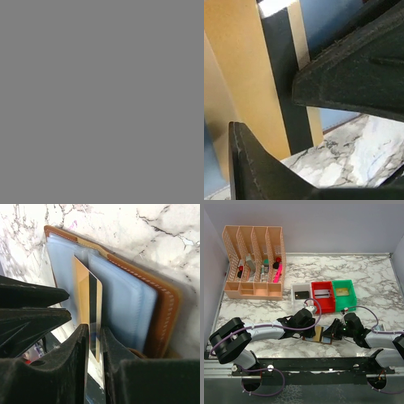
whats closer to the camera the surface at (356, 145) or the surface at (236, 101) It looks like the surface at (236, 101) is nearer.
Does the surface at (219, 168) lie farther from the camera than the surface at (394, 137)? no
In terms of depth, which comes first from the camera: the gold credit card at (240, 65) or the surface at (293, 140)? I'd say the gold credit card at (240, 65).
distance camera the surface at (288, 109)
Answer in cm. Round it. 17 cm from the camera.
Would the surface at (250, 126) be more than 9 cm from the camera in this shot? yes
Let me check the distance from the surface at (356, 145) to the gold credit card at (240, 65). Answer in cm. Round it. Just about 11 cm.
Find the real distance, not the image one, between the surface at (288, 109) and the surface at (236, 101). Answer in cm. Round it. approx 3 cm
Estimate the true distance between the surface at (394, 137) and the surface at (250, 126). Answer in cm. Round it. roughly 12 cm
